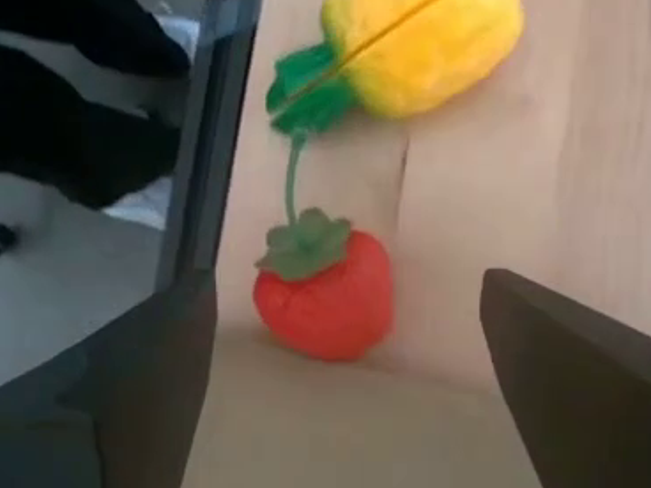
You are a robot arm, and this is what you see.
finger alignment to the flat brown cardboard sheet seen at x=326, y=442:
left: 0.00m / down: 0.07m
the flat brown cardboard sheet seen at x=326, y=442 along-axis offset from the jaw tips:
0.04m
